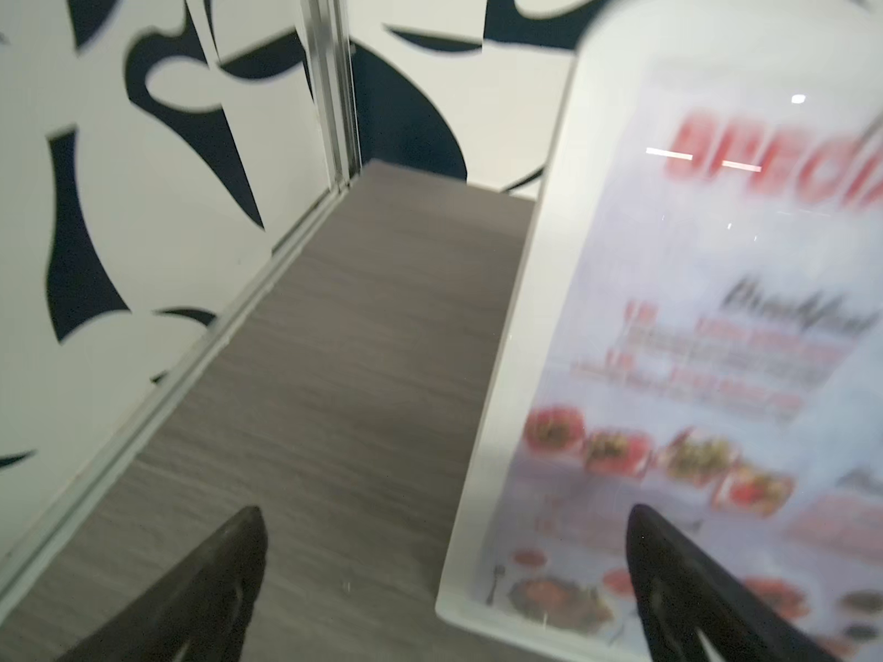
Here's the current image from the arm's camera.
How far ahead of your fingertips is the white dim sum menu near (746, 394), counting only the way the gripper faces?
It's 0.3 inches.
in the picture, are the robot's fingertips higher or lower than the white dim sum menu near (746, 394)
In the picture, the robot's fingertips appear lower than the white dim sum menu near (746, 394).
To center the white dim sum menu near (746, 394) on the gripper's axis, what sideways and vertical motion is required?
Shift 2.9 inches to the right and 1.3 inches up.
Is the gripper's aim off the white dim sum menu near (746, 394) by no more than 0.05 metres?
No
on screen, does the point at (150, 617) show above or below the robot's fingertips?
In the shot, the point at (150, 617) is below the robot's fingertips.
